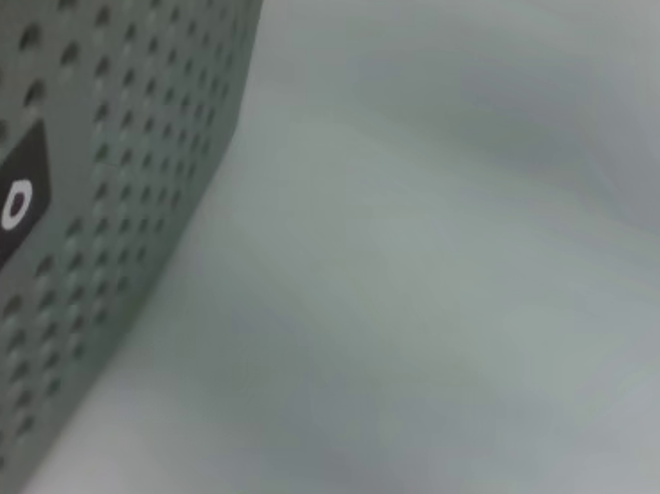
Q: When you look at this picture and think about how far things are from the camera, which would you say is nearer, point (x=605, y=229) or point (x=255, y=341)? Return JSON.
A: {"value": "point (x=255, y=341)"}
Q: Tell which is farther away: point (x=532, y=380) or point (x=159, y=40). Return JSON.
A: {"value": "point (x=532, y=380)"}
Q: What's the distance to point (x=270, y=309) from the camera position (inches)? No need to be exact. Return JSON.
A: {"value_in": 11}
Q: What's the front-to-back distance from point (x=59, y=434) to point (x=625, y=31), relative to the camera (inches)? No need to be exact. Return JSON.
A: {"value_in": 6}
Q: Roughly how far is point (x=625, y=31) from point (x=605, y=229) in the actual scene (inches)? No need to be exact. Return JSON.
A: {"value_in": 4}
